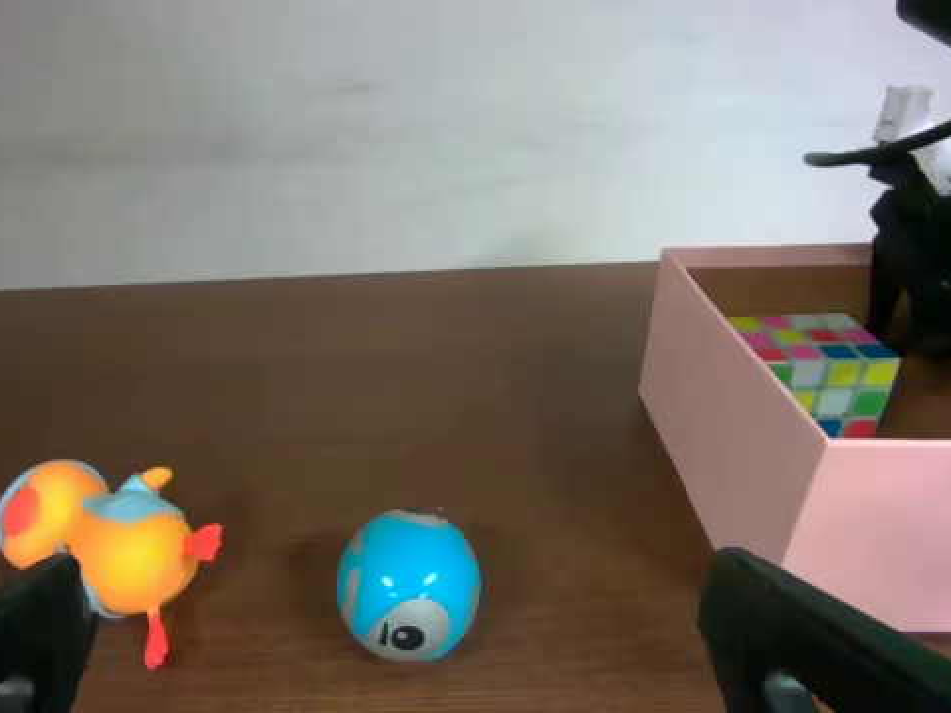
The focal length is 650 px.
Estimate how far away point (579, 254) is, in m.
0.615
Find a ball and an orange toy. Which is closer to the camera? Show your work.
Ball: at (407, 565), depth: about 24.4 cm
Orange toy: at (125, 533), depth: about 27.3 cm
Compare the depths: 24.4 < 27.3
Answer: ball
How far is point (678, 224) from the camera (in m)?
0.600
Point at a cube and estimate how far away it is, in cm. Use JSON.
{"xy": [829, 363], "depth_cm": 34.5}
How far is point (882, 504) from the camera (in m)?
0.229
